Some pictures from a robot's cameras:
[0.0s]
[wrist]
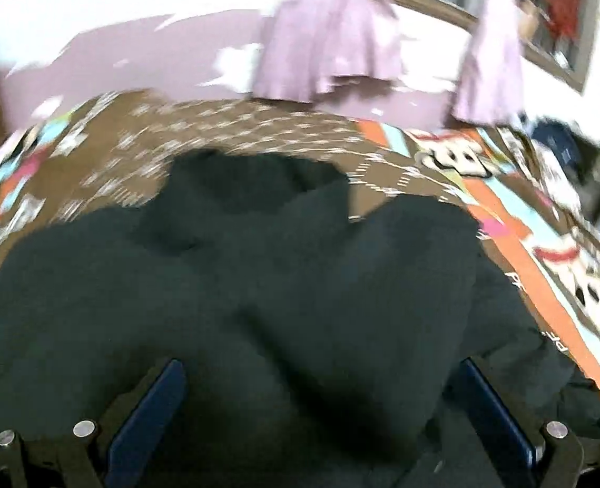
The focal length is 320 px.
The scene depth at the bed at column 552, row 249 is 58.2 cm.
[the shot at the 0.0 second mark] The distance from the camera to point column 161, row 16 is 72.7 cm.
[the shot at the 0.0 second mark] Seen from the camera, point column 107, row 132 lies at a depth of 60.7 cm.
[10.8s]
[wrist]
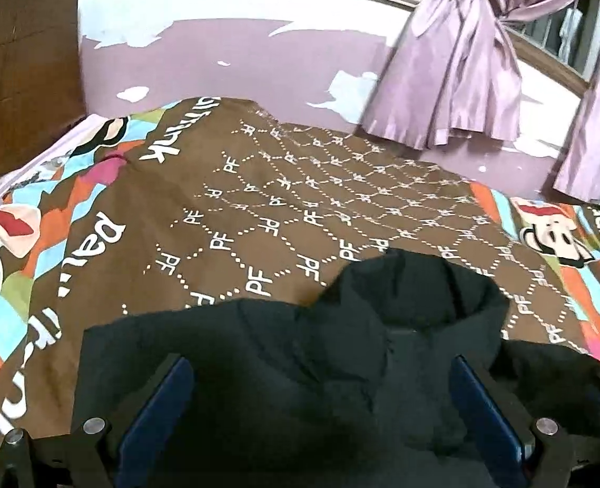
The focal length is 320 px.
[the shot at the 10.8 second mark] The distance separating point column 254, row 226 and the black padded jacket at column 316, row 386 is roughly 22.7 cm.
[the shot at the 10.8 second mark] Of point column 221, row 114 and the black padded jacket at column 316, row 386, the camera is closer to the black padded jacket at column 316, row 386.
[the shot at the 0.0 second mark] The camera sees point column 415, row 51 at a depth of 93.1 cm.
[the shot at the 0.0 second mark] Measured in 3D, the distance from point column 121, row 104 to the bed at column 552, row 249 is 112.8 cm.
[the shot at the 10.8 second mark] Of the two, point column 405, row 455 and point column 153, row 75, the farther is point column 153, row 75.
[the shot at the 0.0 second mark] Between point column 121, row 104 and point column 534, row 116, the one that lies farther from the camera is point column 534, row 116.
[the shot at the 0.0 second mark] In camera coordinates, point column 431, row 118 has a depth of 109.8 cm.
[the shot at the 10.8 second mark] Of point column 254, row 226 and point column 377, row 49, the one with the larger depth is point column 377, row 49.
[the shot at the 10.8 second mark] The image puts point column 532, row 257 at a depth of 43.0 cm.
